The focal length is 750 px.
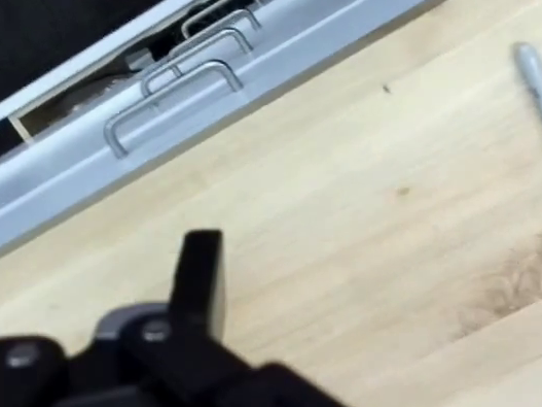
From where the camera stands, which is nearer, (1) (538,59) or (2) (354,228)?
(1) (538,59)

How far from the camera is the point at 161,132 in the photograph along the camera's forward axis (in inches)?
19.85

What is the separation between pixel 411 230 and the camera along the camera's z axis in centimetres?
45.4

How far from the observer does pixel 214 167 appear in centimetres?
44.3

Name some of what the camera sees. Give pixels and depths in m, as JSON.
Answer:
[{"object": "pale wooden worktop", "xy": [347, 200], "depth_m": 0.448}]

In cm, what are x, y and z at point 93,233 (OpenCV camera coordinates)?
(-10.7, 1.8, 45.9)

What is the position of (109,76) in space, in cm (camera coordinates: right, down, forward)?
(-23.1, -18.2, 108.2)

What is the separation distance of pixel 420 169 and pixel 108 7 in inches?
37.58

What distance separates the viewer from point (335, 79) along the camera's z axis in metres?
0.422

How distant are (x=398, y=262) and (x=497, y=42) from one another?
0.142m

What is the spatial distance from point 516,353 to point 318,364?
0.127 metres

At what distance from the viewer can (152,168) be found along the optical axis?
448 millimetres

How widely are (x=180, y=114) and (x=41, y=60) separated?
34.43 inches

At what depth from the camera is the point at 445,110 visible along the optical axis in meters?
0.427

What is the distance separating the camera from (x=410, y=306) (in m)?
0.473

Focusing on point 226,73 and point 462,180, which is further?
point 226,73

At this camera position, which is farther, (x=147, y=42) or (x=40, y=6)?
(x=40, y=6)

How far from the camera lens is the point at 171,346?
0.111 metres
